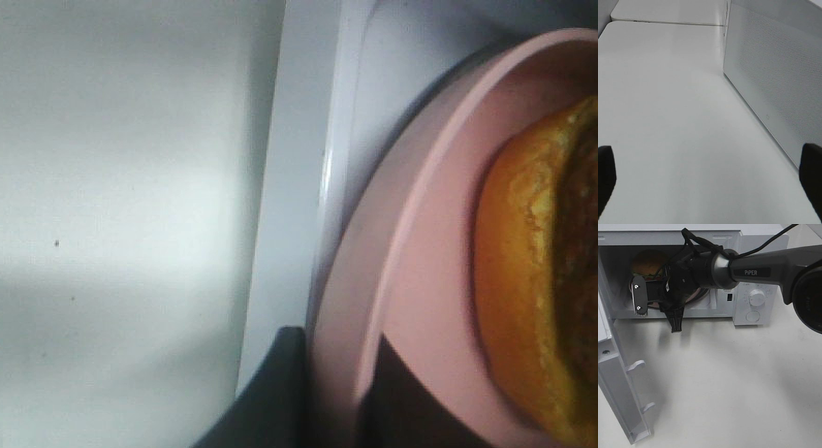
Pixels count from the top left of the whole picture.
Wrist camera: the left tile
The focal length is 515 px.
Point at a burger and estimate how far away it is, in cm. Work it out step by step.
Pixel: (565, 311)
Opposite edges: (559, 112), (559, 439)
Size in pixels = 439 − 112 = 327 px
True size ≈ 9.0 cm
Depth = focal length × true size ÷ size in pixels = 515 × 9.0 ÷ 327 = 14.2 cm
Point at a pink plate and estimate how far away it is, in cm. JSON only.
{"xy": [431, 259], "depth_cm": 14.4}
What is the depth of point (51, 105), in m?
0.13
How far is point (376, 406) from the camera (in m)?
0.09
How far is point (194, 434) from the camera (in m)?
0.16
